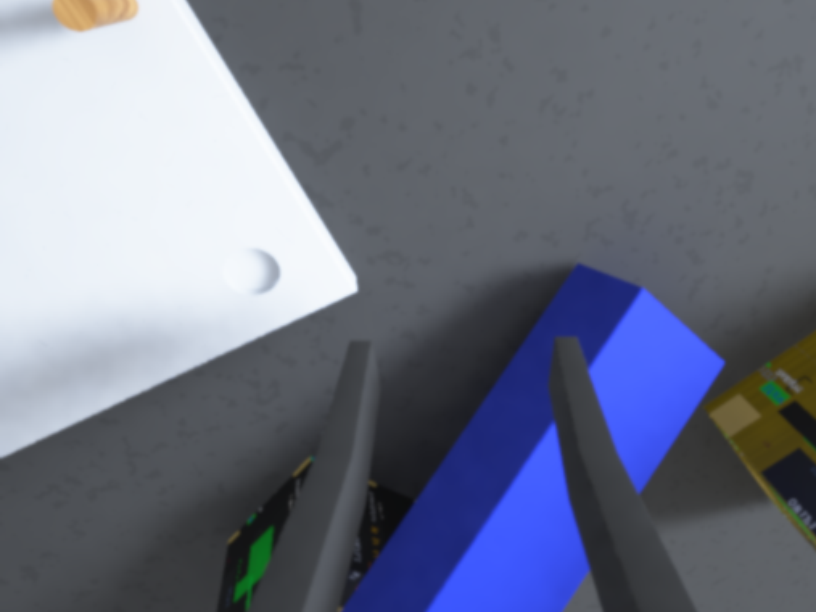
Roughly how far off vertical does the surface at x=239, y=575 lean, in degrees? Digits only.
0
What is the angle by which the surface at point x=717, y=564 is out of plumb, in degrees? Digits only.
90
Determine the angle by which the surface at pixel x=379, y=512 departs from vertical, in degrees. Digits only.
0
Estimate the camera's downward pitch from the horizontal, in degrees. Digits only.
55
